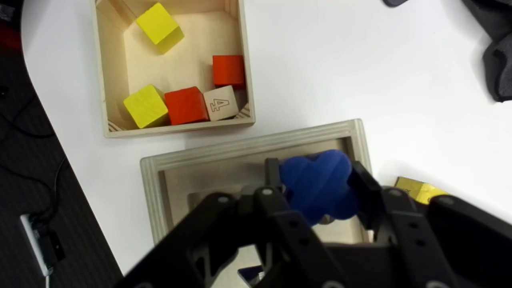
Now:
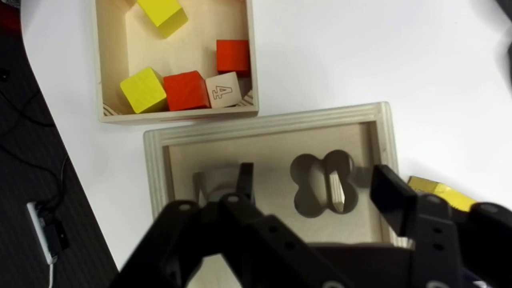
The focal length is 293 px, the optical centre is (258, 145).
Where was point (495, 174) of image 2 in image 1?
[475, 172]
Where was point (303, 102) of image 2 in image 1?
[295, 111]
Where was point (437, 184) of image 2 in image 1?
[423, 183]
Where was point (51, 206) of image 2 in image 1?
[44, 218]
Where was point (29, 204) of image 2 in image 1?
[22, 216]
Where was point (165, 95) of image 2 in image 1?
[166, 110]
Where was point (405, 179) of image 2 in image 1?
[393, 180]
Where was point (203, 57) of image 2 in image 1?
[199, 71]
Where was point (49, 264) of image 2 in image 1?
[45, 276]
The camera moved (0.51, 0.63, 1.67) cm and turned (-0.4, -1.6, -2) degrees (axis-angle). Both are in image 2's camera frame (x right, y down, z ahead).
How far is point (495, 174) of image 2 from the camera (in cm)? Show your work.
Match in image 1: (475, 172)
Lens distortion: small
Corrected for the turn = (475, 172) rotated by (0.4, 1.6, 2) degrees = (487, 178)
Parallax in x = 487 - 495 = -8 px, too small to triangulate
Depth ≈ 30.8 cm
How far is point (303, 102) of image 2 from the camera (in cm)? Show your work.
Match in image 1: (295, 111)
Lens distortion: small
Corrected for the turn = (295, 111) rotated by (0.4, 1.6, 2) degrees = (305, 110)
Parallax in y = 110 - 102 = 8 px, too small to triangulate
Depth ≈ 30.3 cm
